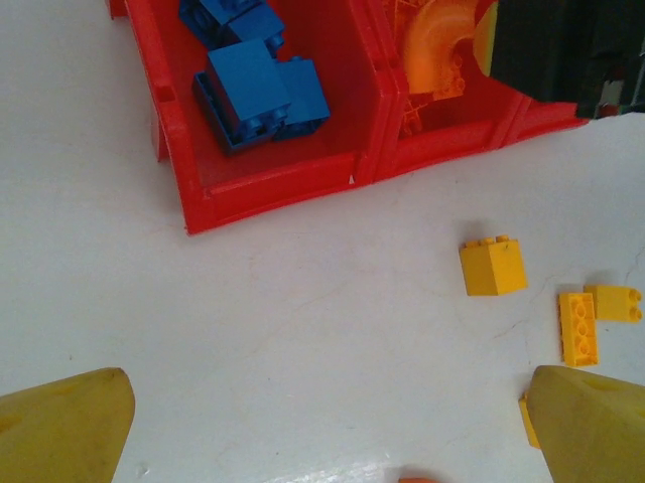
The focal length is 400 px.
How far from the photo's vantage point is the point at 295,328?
25.7 centimetres

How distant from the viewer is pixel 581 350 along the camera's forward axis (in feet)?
1.14

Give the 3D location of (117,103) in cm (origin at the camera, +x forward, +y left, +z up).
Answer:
(23.3, 12.2, 8.2)

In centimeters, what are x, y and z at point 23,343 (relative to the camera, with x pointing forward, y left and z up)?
(20.0, 15.3, -5.3)

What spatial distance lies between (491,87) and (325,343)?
0.22 metres

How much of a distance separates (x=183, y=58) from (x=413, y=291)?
22.3 cm

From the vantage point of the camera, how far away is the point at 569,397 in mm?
79

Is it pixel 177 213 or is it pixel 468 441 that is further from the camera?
pixel 468 441

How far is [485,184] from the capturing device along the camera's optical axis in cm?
33.9

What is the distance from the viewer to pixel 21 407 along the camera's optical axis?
0.07 meters

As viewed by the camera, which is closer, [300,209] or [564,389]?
[564,389]

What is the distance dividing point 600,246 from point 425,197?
0.696 ft

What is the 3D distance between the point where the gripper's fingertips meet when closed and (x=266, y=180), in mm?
144

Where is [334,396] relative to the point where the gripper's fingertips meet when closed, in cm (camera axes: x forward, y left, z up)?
(16.8, -0.6, -6.8)

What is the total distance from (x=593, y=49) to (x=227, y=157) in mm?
194

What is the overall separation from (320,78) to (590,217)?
309 millimetres

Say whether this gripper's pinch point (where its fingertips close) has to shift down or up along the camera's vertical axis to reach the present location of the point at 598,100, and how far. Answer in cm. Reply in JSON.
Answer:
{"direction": "up", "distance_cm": 9.3}

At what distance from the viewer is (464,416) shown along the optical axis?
30.0 centimetres

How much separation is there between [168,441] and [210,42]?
0.791 ft

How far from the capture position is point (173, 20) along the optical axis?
24.9 cm

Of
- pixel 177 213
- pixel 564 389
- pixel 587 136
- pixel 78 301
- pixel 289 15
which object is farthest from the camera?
pixel 587 136

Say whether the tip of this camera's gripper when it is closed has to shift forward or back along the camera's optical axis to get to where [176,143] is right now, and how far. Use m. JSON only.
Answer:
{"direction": "forward", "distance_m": 0.079}

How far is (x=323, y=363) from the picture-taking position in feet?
0.86

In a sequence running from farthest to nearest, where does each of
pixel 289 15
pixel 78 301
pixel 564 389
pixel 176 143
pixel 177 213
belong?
pixel 289 15
pixel 177 213
pixel 78 301
pixel 176 143
pixel 564 389

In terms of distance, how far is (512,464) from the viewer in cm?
31.1

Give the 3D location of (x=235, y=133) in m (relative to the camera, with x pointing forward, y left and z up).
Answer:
(0.224, 0.050, 0.061)

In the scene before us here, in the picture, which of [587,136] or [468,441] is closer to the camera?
[468,441]
